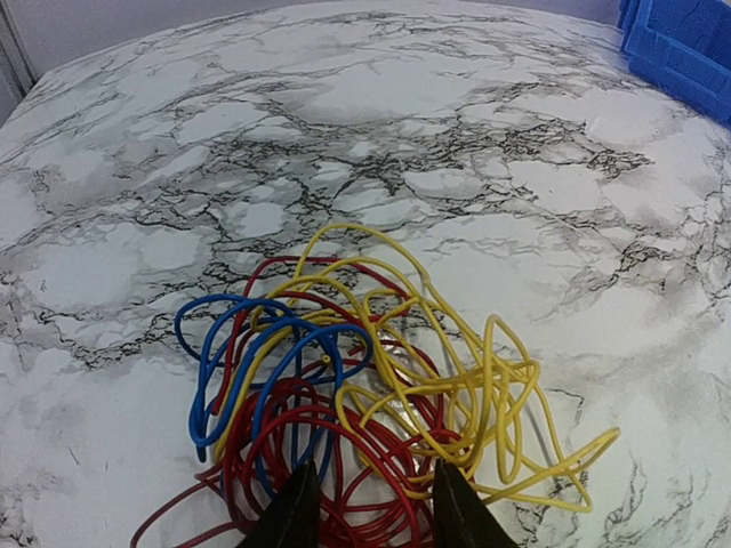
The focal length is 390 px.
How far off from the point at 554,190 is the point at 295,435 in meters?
0.171

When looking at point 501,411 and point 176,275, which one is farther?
point 176,275

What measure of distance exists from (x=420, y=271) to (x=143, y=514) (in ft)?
0.460

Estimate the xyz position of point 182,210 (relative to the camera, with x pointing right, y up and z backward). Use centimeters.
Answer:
(-9.4, 3.5, -17.2)

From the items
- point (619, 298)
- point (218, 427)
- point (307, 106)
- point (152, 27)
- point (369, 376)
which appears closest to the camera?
point (218, 427)

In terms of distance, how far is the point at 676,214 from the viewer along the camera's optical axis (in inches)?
7.23

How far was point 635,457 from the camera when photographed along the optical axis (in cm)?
11.2

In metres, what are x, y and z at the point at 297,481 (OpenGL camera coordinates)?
(-0.018, -0.046, -0.081)

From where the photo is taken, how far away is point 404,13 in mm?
335

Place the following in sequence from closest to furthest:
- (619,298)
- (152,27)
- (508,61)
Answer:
(619,298) → (508,61) → (152,27)

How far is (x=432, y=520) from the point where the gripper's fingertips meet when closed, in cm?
2.8

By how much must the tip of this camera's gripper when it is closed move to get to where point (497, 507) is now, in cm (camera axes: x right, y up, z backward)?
(3.9, -2.0, -1.2)

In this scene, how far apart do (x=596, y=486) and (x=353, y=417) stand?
9.0cm

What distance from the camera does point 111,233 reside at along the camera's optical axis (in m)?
0.165

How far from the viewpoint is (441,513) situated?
8.0cm

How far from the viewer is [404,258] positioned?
15.9 centimetres

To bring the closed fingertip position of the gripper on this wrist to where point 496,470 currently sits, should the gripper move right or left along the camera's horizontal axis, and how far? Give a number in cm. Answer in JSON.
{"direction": "right", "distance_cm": 4.0}

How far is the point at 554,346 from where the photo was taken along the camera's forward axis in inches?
5.40

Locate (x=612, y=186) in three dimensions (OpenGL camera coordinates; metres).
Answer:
(0.141, 0.056, -0.192)

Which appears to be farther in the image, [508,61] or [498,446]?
[508,61]

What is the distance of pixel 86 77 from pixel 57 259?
26.6 centimetres

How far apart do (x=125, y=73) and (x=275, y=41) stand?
0.147m

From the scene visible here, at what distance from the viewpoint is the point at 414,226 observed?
16.8cm

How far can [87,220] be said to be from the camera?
170 millimetres

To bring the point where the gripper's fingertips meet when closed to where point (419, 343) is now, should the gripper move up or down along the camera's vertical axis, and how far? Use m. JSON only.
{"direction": "up", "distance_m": 0.031}

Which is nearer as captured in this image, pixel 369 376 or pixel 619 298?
pixel 369 376

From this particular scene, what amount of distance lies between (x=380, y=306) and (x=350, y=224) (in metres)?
0.043
